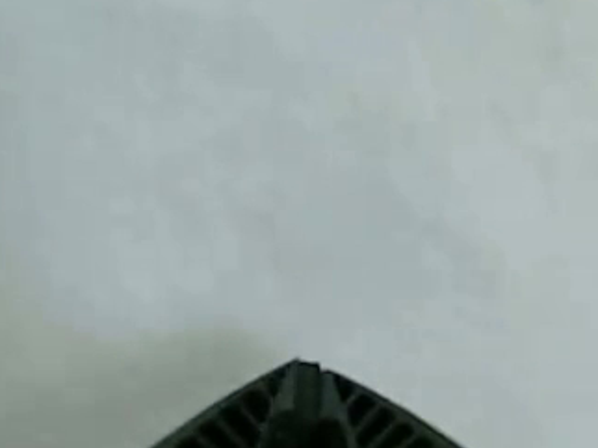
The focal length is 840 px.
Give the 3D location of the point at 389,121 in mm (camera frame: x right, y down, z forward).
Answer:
(16, -18, 146)

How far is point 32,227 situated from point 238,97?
1.71 inches

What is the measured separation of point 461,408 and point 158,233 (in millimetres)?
60

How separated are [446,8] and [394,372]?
0.064m

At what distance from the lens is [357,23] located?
15.0cm

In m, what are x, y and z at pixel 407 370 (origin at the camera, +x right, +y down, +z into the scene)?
(0.018, 0.024, 0.138)

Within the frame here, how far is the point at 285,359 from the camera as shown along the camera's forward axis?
0.142 m

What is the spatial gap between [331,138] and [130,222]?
0.126 feet

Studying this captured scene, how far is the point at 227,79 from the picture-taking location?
15.3cm

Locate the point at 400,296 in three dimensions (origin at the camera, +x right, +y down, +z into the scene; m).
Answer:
(0.017, 0.012, 0.140)

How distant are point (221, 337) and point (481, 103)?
0.060 m

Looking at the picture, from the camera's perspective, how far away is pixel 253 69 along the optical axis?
0.152 m

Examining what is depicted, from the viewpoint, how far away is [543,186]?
140 mm

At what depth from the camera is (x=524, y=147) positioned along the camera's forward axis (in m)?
0.141

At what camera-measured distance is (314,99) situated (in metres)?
0.149

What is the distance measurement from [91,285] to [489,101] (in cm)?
7.6

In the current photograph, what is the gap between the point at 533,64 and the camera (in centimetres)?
14.4

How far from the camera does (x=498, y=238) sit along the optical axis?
0.139m
